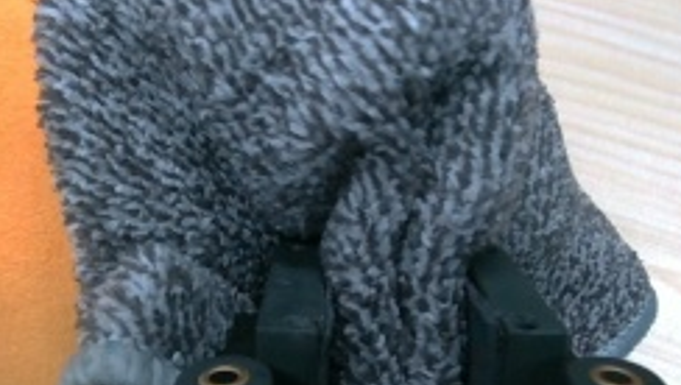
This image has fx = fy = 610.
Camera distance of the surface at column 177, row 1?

8.4 centimeters

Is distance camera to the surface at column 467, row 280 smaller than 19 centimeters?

Yes

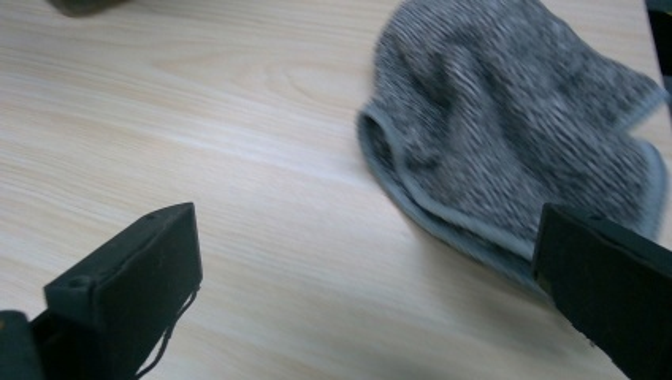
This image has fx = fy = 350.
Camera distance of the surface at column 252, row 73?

21.4 centimeters

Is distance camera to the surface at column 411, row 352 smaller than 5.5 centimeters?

No

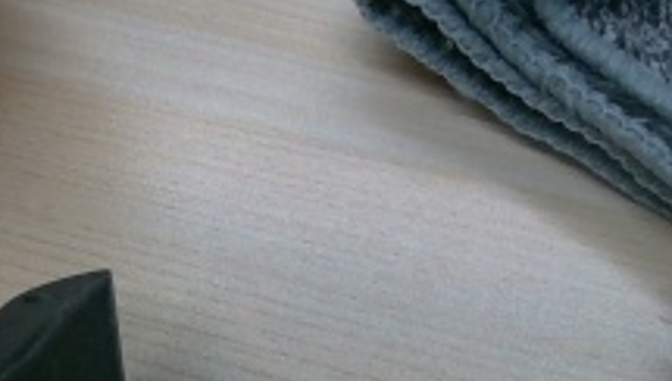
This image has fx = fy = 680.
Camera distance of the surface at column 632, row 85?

10.5 centimeters

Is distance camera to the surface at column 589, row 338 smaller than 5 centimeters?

No

